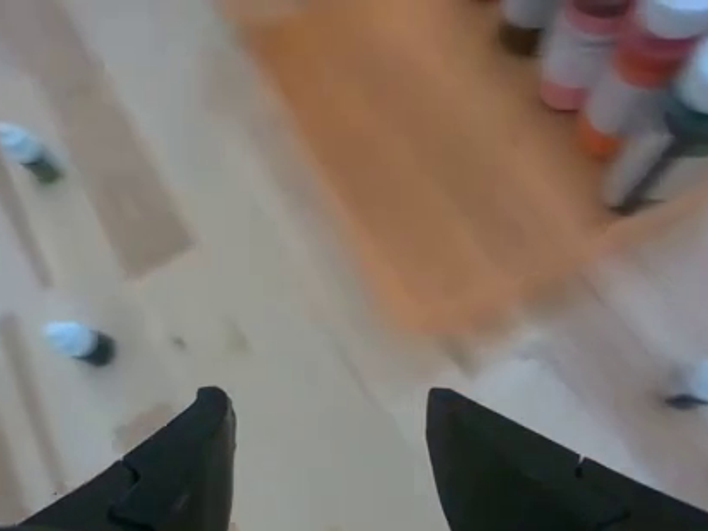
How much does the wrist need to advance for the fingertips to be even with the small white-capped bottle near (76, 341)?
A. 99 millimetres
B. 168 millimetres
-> B
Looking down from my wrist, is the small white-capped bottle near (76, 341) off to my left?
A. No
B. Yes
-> B
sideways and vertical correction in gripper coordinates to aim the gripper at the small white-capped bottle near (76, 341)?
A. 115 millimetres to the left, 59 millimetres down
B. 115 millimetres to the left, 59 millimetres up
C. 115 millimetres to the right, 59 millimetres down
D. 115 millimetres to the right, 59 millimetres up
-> A
